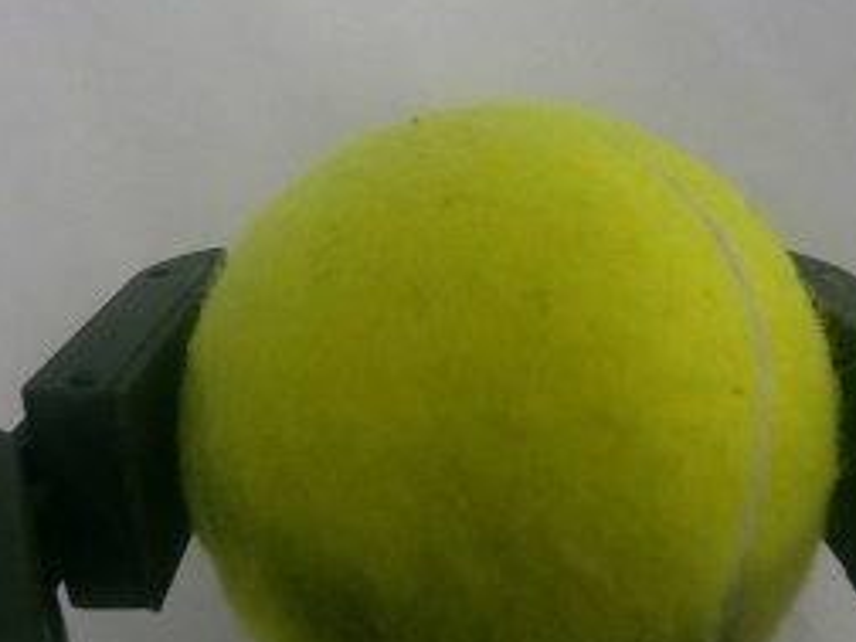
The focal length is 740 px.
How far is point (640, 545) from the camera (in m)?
0.060
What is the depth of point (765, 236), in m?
0.078
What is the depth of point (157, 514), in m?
0.078
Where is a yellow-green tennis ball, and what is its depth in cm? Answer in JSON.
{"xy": [507, 412], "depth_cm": 6.1}
